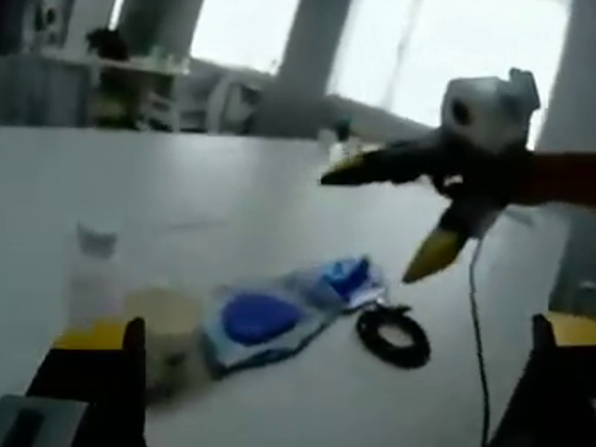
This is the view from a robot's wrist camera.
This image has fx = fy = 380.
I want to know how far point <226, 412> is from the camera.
0.334 m
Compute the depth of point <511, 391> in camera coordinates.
0.427 m
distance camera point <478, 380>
0.446 m
